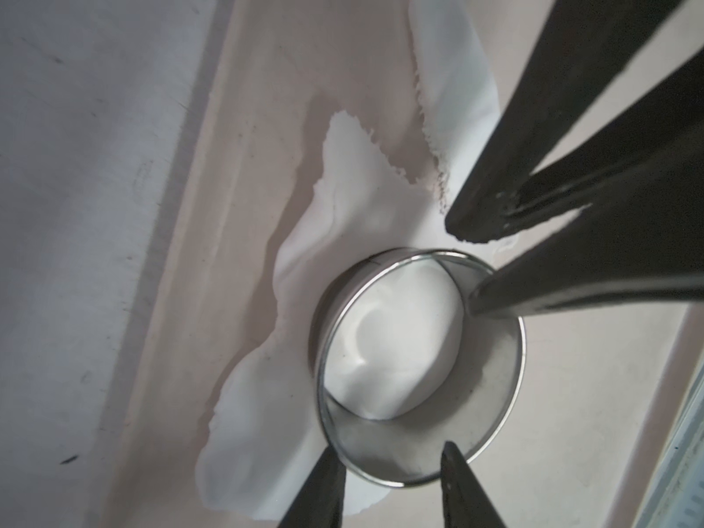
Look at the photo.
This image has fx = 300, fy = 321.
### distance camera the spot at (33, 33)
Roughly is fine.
About 8 centimetres.

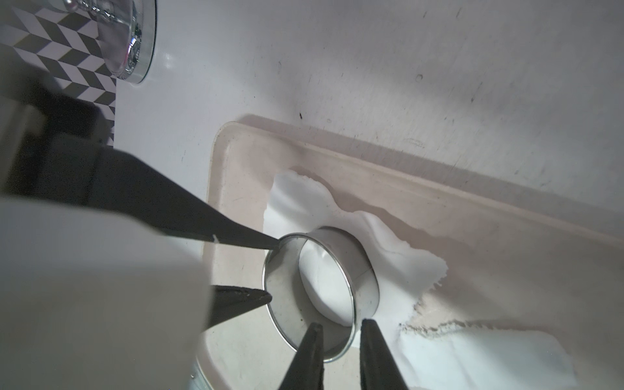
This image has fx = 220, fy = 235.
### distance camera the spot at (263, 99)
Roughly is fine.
About 18 centimetres.

